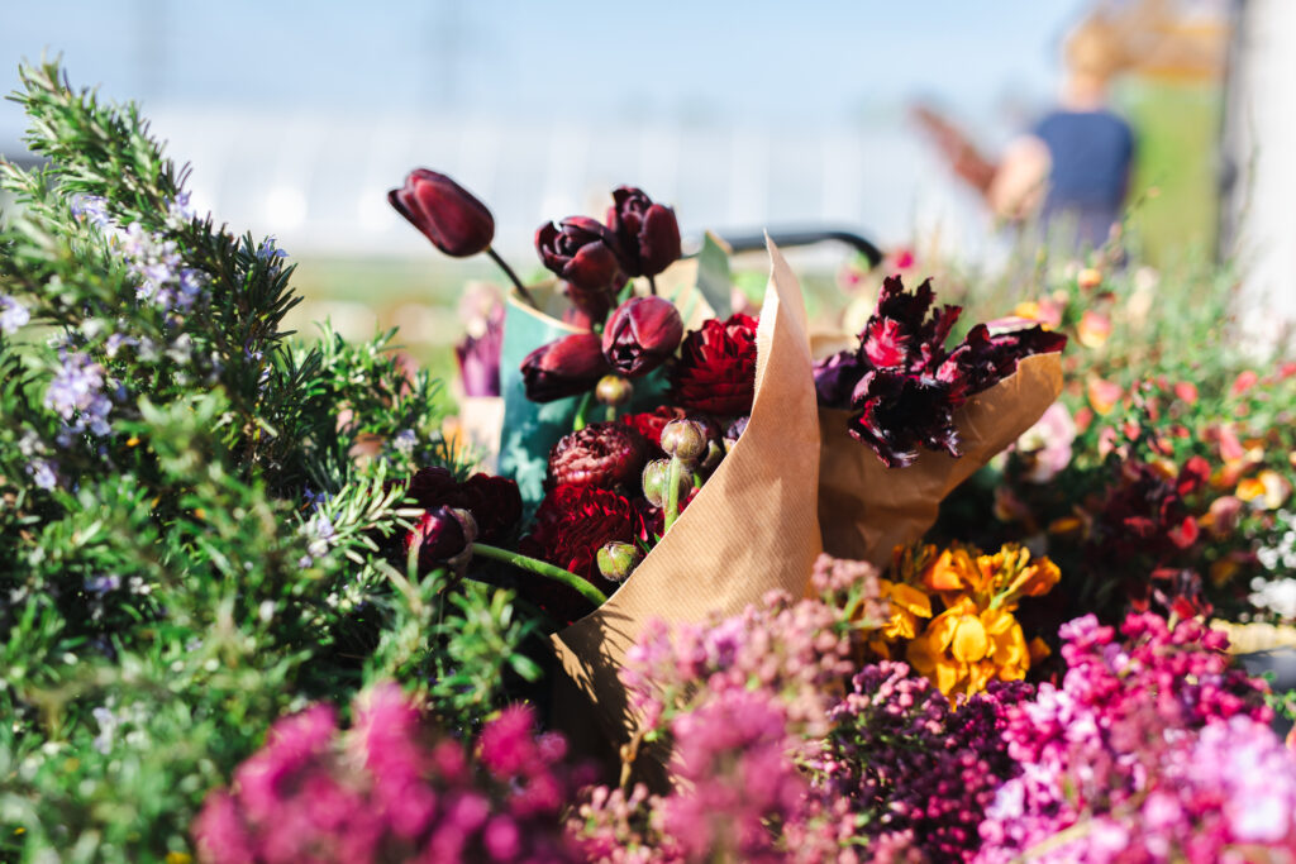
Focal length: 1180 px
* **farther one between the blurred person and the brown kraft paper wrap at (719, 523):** The blurred person.
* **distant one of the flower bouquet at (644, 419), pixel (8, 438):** The flower bouquet at (644, 419).
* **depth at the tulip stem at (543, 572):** 75.3 cm.
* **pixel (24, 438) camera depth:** 65.9 cm.
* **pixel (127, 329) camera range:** 69.3 cm.
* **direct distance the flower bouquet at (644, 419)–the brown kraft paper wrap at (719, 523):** 14.0 cm.
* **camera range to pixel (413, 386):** 90.8 cm.
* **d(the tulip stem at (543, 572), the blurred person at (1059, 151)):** 297.1 cm.
